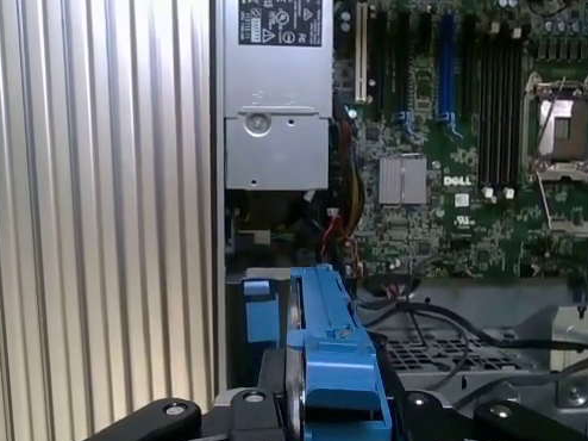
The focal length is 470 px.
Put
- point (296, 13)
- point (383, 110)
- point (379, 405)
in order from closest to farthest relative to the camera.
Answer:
point (379, 405)
point (296, 13)
point (383, 110)

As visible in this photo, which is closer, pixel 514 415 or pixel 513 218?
pixel 514 415

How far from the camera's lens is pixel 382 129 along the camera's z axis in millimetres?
441

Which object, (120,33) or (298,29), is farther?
(120,33)

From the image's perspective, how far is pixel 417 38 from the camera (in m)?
0.436

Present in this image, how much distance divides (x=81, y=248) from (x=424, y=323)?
34.8cm

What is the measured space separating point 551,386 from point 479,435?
330 millimetres

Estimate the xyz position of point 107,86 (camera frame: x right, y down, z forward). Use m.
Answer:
(-0.178, -0.128, 0.449)

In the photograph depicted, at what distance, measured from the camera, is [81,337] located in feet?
1.518

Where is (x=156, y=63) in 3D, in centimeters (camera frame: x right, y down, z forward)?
(-13.1, -14.9, 45.1)

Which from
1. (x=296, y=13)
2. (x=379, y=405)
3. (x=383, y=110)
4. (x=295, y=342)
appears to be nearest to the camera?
(x=379, y=405)

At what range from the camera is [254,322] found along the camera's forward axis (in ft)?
1.003

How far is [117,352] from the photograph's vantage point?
0.466 m

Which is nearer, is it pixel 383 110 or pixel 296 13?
pixel 296 13

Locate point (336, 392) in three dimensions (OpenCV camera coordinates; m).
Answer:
(0.010, 0.040, 0.108)

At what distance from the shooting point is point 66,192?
45.2 centimetres

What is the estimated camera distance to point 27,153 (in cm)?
45.0

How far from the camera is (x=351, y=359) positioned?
4.65 inches

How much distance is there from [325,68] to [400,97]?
0.165m

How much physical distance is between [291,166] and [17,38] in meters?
0.329

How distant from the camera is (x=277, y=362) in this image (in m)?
0.141

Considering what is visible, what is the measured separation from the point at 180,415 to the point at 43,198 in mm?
415

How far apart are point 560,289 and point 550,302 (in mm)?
16
